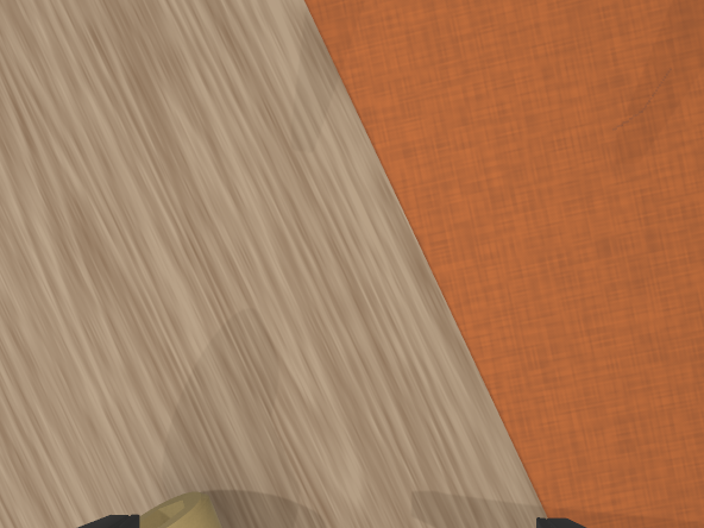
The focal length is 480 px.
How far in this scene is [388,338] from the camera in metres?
0.158

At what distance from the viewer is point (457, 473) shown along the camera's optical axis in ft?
0.514

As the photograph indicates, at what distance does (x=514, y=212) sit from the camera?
0.507 feet

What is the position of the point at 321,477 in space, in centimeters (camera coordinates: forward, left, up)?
(16.1, 1.0, -7.2)

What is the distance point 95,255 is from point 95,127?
0.043 metres

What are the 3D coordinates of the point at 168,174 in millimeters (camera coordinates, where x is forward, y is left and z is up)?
(163, 62, 30)

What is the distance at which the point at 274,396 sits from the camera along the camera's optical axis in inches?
6.36

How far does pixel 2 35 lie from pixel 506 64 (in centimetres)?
17.1

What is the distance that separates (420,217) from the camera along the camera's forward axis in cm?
15.7

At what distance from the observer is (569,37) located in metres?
0.152

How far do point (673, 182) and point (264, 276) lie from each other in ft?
0.446

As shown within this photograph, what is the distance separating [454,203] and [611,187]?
0.050m

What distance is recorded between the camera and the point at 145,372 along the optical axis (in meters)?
0.165

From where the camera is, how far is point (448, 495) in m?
0.157

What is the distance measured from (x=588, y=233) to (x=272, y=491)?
13.6 cm

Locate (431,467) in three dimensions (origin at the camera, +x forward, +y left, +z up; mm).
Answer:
(157, -26, -68)

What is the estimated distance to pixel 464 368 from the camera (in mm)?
156

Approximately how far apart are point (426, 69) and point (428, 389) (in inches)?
4.14
